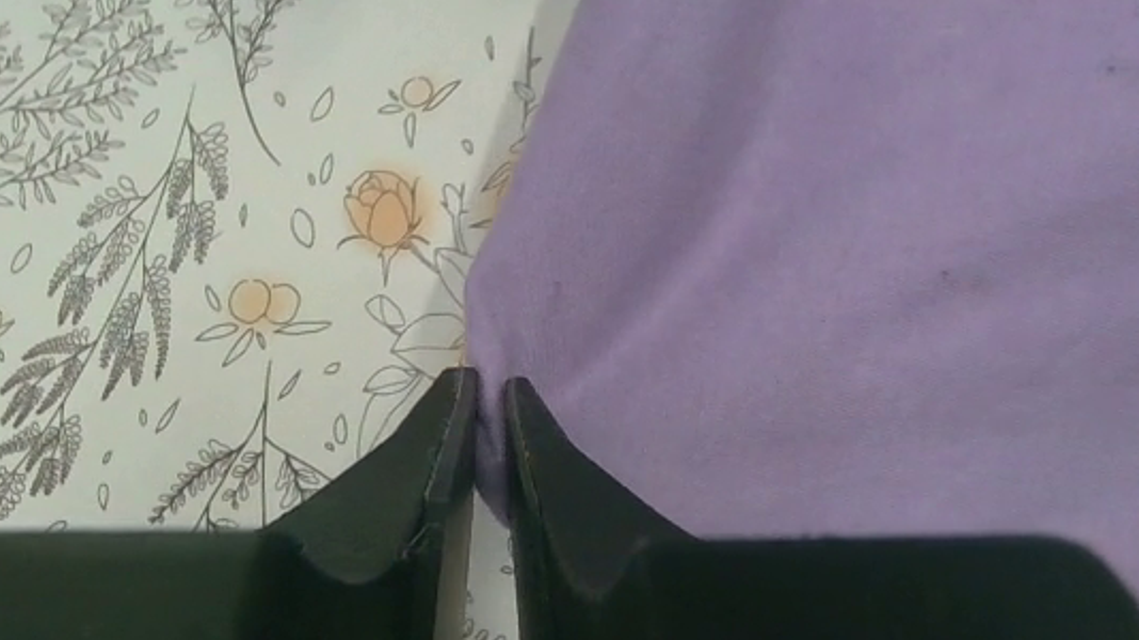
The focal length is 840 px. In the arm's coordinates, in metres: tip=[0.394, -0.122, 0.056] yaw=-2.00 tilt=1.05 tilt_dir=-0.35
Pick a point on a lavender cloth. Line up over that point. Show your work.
Lavender cloth: at (835, 265)
Where the gripper would land: (508, 398)
Gap right in the image ≈ 0.072 m
Gap up in the image ≈ 0.028 m
Image right, in the arm's axes = (cos(yaw), sin(yaw)) = (cos(-2.00), sin(-2.00)) = (-0.416, -0.909)
Image up, in the arm's axes = (-sin(yaw), cos(yaw)) = (0.909, -0.416)
Move = gap right × image right + gap up × image up = 0.072 × (-0.416, -0.909) + 0.028 × (0.909, -0.416) = (-0.004, -0.077) m
Goal = tip + move = (0.394, -0.122) + (-0.004, -0.077) = (0.390, -0.199) m
Length of the move = √((-0.004)² + (-0.077)²) = 0.077 m
Lined up before moving (within 0.02 m)? 0.077 ≥ 0.02, so no
